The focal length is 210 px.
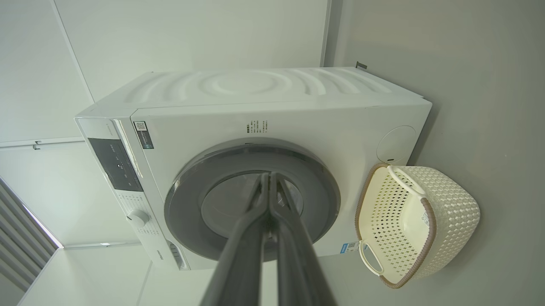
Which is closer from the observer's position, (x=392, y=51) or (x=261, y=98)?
(x=261, y=98)

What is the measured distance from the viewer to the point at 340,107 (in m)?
0.440

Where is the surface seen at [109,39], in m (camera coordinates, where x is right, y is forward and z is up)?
(-0.644, 0.812, 0.454)

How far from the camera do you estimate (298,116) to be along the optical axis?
1.416ft

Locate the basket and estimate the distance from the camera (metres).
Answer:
(417, 221), 0.556 metres

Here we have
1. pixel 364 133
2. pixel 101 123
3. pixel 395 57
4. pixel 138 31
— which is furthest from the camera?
pixel 138 31

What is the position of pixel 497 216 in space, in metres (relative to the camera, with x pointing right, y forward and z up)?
(0.417, 0.363, -0.118)

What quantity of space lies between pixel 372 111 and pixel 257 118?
9.83 inches

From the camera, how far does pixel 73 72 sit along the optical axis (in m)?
0.847

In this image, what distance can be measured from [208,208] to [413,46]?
69.4 centimetres

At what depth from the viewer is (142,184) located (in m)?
0.470

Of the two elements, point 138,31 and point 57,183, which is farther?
point 57,183

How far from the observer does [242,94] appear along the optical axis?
494 mm

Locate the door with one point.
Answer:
(250, 204)

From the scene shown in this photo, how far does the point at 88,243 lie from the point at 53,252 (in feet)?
0.723

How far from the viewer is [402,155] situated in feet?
1.750

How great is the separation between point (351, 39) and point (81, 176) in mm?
1499

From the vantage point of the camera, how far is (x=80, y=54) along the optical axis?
82.2 centimetres

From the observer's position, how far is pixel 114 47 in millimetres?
829
